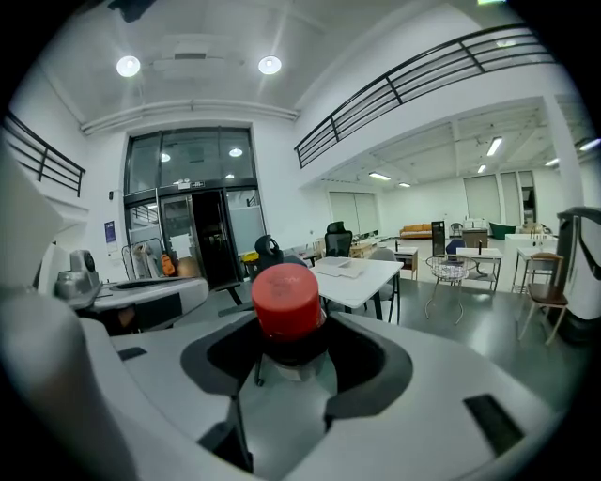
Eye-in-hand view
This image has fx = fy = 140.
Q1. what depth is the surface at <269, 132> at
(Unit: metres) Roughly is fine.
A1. 3.40 metres.

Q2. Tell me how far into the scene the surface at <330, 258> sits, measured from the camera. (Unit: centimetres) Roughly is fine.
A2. 120 centimetres.

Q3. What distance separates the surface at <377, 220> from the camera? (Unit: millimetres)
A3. 5883 millimetres.

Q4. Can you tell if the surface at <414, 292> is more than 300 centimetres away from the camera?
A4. No.

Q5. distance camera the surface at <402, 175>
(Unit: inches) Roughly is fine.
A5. 159 inches.

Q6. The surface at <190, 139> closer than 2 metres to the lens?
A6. No.

